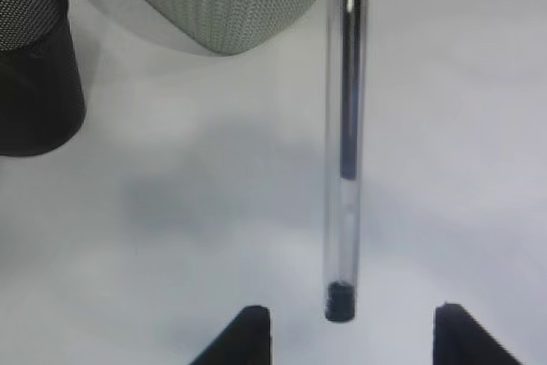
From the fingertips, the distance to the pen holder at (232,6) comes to 0.330 m.
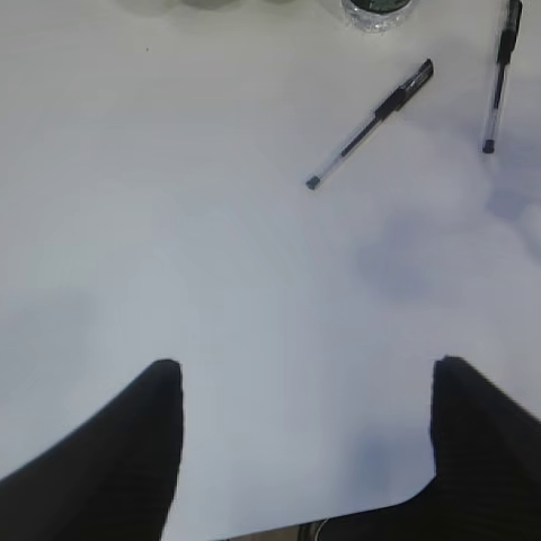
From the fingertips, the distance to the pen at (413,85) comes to 0.384 m.
